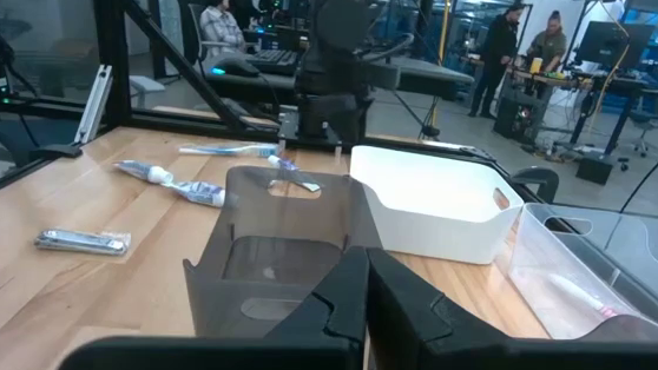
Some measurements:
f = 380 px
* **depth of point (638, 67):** 3.752 meters
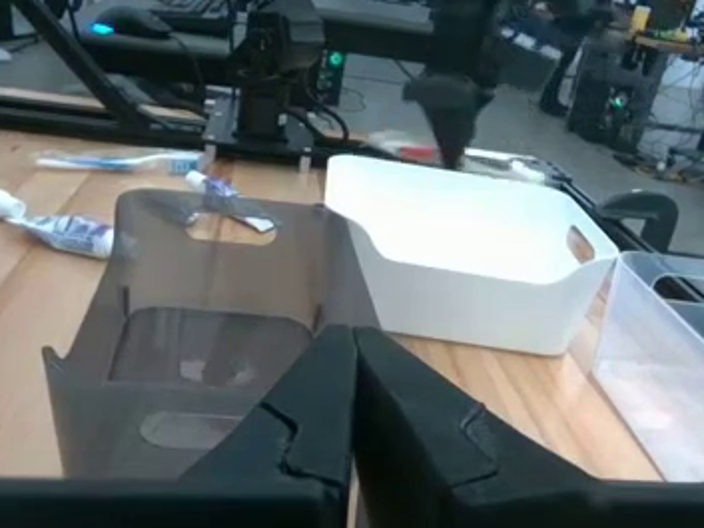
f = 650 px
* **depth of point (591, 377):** 0.450 meters
